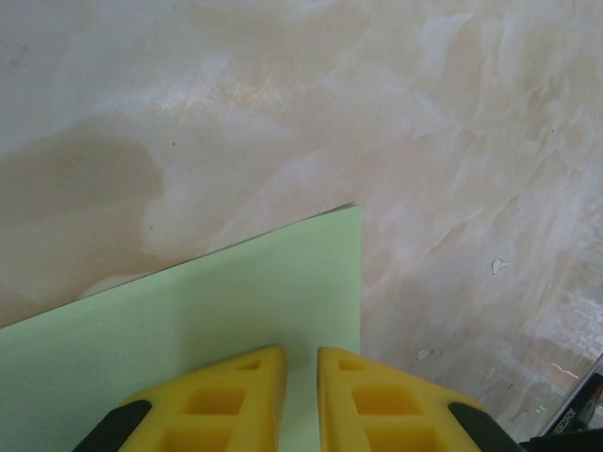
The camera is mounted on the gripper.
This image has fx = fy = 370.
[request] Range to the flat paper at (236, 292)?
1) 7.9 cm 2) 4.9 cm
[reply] 1
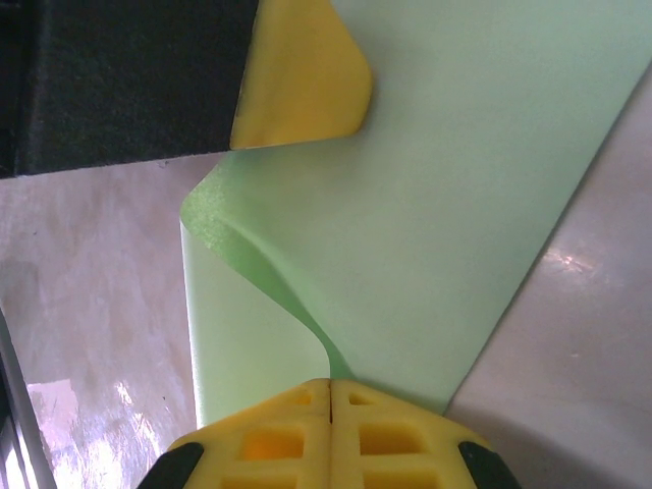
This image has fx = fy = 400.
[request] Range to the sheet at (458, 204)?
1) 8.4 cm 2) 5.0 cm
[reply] 1
